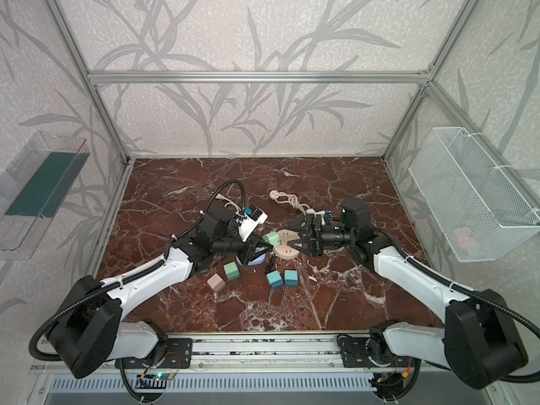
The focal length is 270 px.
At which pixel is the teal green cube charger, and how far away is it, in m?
(290, 275), 0.878 m
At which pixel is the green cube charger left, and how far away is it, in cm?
(232, 272), 87.8 cm
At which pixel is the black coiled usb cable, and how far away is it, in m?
(272, 266), 0.907 m
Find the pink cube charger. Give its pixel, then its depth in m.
(215, 281), 0.859 m
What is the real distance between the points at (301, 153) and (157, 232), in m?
0.718
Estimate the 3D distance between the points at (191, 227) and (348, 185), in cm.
75.1
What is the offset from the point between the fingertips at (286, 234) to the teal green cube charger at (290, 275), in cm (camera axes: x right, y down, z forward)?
2.9, 15.0, 9.6
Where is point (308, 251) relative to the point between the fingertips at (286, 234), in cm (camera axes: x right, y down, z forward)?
5.6, 4.0, -2.9
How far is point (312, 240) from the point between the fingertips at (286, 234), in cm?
8.3
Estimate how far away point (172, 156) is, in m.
1.274
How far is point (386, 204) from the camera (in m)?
1.080
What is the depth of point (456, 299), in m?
0.449
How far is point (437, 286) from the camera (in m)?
0.484
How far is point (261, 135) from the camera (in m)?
1.203
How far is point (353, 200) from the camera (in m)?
0.704
